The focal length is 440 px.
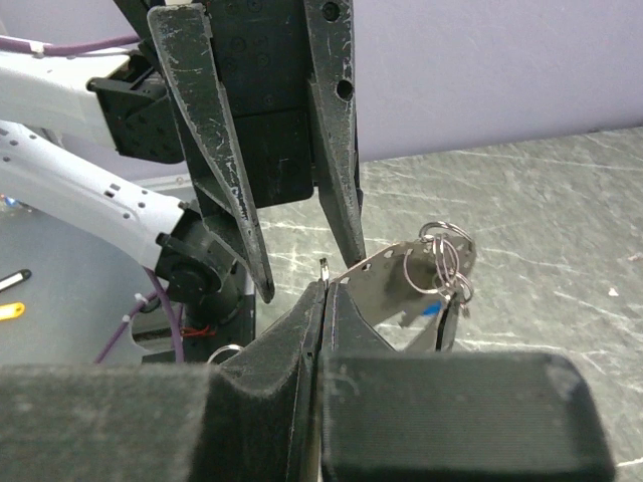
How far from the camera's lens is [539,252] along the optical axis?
0.559 meters

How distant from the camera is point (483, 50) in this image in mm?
641

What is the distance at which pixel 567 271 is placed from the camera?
53.2 cm

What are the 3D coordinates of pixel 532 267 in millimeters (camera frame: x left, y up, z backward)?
(-272, -34, -543)

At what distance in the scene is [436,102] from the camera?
0.695m

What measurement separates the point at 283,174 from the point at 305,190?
0.052 ft

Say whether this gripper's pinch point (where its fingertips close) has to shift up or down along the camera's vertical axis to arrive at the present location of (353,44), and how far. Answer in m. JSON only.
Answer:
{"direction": "up", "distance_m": 0.103}

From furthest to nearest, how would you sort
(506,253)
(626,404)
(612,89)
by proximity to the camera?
(612,89) > (506,253) > (626,404)

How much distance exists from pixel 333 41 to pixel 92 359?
481mm

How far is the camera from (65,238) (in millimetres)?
670

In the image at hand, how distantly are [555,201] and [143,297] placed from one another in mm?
588

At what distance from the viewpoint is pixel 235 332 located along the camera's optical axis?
0.512 metres

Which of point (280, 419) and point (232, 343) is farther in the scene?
point (232, 343)

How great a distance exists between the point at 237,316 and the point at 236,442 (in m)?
0.497

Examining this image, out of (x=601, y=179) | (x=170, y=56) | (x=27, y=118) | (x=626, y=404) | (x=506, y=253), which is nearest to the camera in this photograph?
(x=170, y=56)

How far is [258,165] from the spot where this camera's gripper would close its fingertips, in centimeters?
9.8

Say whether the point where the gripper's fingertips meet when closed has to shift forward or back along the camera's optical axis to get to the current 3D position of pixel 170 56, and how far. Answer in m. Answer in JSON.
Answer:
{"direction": "forward", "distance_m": 0.026}

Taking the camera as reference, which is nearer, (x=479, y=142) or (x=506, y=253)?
(x=506, y=253)

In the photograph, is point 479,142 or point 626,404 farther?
point 479,142

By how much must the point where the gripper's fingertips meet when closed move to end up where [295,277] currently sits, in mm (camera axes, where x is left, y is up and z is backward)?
(36, -30, -426)

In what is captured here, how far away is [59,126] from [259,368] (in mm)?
338

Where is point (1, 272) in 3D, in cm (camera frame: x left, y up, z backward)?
(44.8, -4.4, -63.4)

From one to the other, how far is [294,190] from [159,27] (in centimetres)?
9.8

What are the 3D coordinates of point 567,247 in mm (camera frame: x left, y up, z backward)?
(-327, -9, -559)

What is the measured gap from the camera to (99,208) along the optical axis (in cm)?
41.8

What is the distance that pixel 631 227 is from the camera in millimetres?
571

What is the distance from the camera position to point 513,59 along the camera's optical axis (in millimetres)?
654
